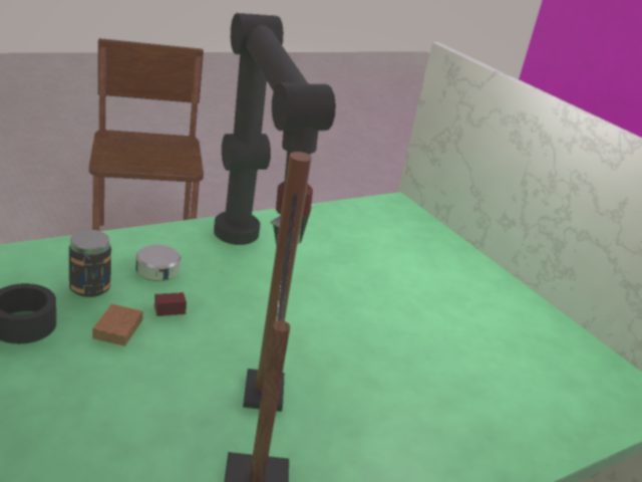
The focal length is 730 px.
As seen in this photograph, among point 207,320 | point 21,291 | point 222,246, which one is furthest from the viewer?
point 222,246

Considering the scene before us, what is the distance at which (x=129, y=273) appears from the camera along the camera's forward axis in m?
1.382

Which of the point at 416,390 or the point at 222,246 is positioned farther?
the point at 222,246

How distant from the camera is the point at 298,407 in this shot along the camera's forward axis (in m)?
1.136

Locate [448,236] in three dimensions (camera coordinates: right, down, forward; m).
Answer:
(0.305, -0.011, 1.729)

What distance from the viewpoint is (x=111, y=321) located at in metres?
1.213

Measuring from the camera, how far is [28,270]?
133.8 centimetres

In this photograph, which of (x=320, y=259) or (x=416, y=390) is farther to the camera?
(x=320, y=259)

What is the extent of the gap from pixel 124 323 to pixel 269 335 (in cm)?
28.5

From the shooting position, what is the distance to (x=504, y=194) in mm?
1600

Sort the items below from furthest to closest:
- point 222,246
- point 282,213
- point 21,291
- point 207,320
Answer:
point 222,246 > point 207,320 > point 21,291 > point 282,213

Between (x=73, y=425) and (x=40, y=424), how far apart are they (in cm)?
4.5

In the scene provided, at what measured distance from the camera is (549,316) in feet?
4.877

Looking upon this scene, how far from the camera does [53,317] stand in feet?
3.902

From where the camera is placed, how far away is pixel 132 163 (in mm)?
2869

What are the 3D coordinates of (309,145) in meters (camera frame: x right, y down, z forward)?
(-0.019, -0.155, 1.176)

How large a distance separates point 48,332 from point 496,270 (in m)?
0.946

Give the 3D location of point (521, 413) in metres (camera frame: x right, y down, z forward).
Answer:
(0.333, 0.287, 1.208)

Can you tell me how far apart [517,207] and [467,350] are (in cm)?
39.4

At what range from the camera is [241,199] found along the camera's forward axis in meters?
1.503

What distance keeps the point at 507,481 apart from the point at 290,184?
54.3 cm

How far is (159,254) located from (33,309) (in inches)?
10.08
